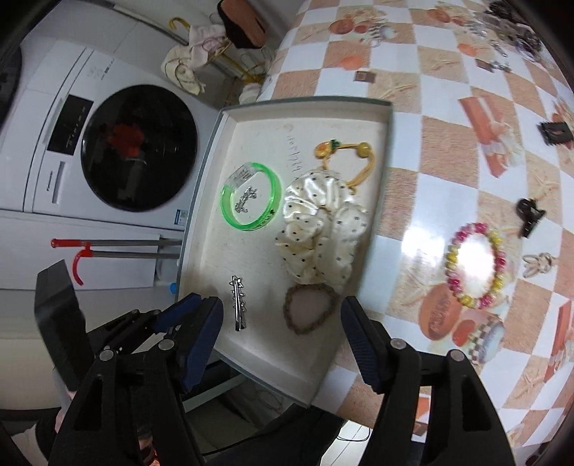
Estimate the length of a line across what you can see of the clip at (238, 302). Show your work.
Actual size ≈ 6.5 cm
Opposite edges: (235, 275), (242, 330)
Apparent size = √((242 - 235)² + (330 - 275)²) = 55 px
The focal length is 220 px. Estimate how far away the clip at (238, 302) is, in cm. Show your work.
Distance = focal length × actual size / apparent size = 220 × 6.5 / 55 = 26.0 cm
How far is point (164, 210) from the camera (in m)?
0.801
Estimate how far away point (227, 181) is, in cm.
24.9
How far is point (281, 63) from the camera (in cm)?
24.6
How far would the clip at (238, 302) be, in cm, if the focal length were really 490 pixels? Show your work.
Distance = focal length × actual size / apparent size = 490 × 6.5 / 55 = 57.9 cm
